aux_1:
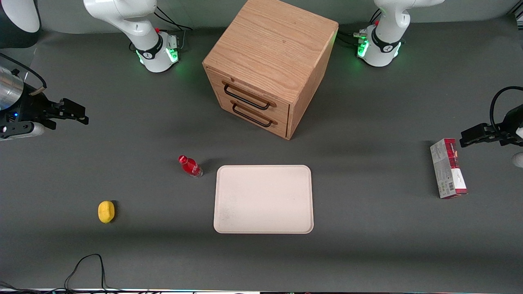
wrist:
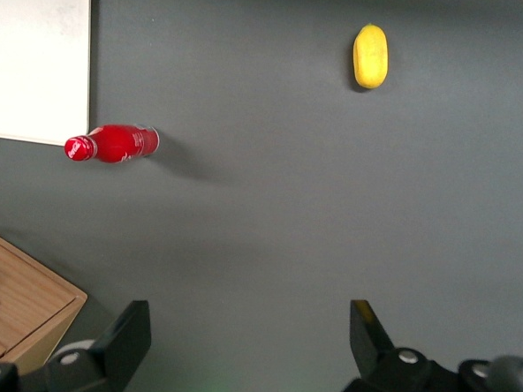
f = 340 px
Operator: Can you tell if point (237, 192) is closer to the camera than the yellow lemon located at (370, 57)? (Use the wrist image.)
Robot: no
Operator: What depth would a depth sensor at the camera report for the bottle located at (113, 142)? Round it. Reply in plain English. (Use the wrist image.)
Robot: About 43 cm.
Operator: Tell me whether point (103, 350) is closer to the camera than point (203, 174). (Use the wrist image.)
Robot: yes
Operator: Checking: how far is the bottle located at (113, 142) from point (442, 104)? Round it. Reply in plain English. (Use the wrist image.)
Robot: Just about 48 cm.
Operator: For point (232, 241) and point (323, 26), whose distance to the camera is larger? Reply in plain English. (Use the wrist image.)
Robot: The farther one is point (232, 241).
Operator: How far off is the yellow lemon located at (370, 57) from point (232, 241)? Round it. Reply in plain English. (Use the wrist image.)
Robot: It comes to 36 cm.
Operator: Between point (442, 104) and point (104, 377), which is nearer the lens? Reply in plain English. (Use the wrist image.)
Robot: The closer one is point (104, 377).
